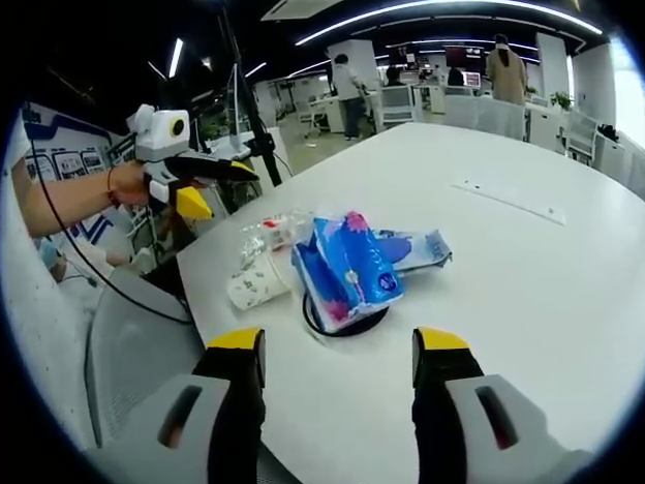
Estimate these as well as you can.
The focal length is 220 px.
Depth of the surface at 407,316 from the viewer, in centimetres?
24.3
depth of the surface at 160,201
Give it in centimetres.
19.9
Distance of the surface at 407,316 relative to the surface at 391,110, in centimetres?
296.5
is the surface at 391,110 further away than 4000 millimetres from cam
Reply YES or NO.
NO
